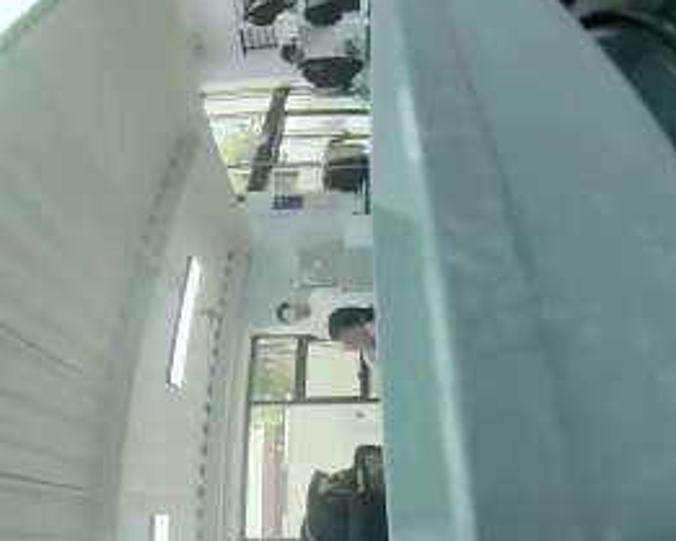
distance from camera to pixel (164, 314) ... 3.6m
nearer item, pixel (68, 464) vs pixel (130, 231) ... pixel (68, 464)
3D dist pixel (361, 66) to pixel (68, 464) ... 4.6m
estimated 3D distance, pixel (164, 314) to pixel (120, 234) ... 0.9m
